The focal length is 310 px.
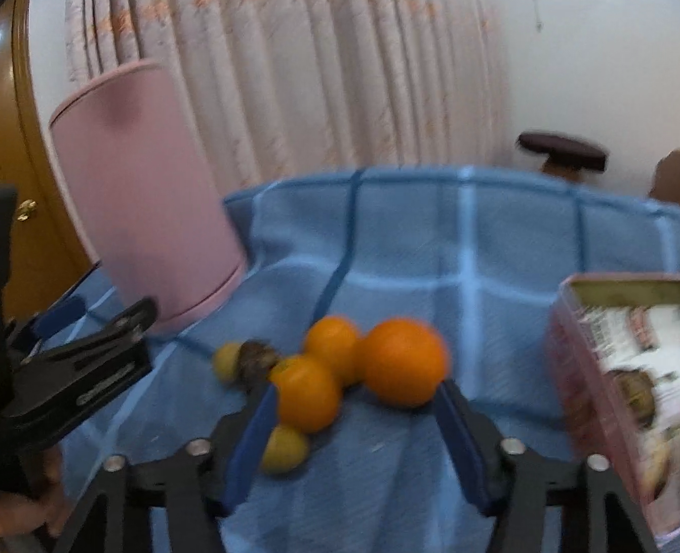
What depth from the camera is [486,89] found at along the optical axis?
163.3 cm

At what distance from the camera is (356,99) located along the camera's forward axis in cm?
115.5

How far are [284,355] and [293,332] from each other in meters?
0.020

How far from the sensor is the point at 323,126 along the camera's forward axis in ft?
3.521

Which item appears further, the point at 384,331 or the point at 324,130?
the point at 324,130

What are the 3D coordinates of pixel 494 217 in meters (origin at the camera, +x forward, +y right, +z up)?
(0.233, 0.128, 0.052)

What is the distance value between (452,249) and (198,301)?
0.722 ft

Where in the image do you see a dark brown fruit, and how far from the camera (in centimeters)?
[257, 359], 15.6 centimeters

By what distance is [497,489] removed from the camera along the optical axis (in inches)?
2.17

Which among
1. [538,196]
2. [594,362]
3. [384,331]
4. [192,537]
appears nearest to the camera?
[192,537]

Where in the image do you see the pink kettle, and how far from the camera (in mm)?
(145,198), 198 mm

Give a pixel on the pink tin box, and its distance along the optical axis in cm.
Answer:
[596,366], 9.7 cm

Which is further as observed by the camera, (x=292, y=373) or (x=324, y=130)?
(x=324, y=130)

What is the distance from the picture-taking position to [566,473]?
0.054 m

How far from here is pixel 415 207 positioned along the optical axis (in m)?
0.263

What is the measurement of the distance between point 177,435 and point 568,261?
0.312m

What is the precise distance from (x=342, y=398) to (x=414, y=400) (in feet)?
0.147

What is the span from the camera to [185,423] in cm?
16.0

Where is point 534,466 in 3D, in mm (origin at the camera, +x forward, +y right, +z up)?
(56, 50, -47)

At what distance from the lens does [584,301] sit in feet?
0.502

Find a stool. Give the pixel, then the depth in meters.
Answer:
[560, 153], 1.375 meters
